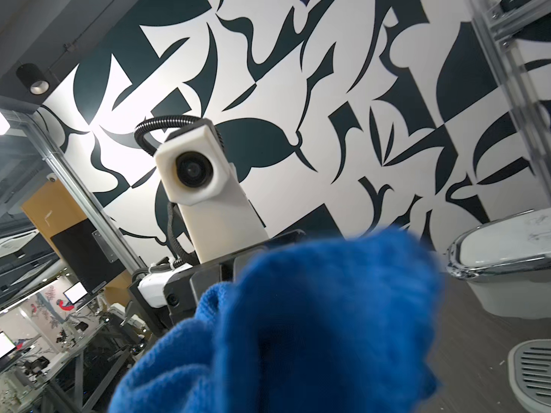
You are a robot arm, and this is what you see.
the machine located at <538, 262> forward distance from tips along the gripper's axis: 15.5 centimetres
the machine located at <538, 262> horizontal side vs hand: right
